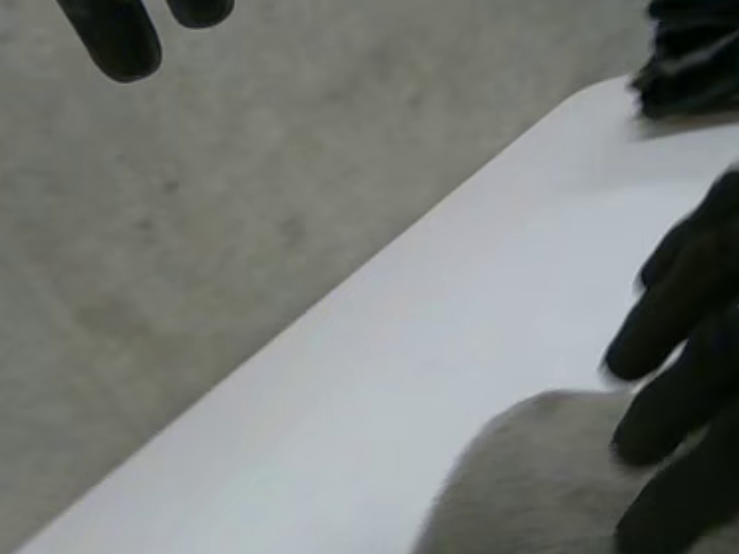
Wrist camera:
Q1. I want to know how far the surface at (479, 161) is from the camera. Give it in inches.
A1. approximately 34.7 inches

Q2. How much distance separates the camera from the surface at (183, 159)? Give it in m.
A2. approximately 0.699 metres

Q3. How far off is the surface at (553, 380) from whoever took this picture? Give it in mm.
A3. approximately 424 millimetres

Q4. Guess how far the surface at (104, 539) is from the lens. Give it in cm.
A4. approximately 56.1 centimetres

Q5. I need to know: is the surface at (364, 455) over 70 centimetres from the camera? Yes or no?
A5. no

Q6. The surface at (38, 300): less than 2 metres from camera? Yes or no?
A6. yes

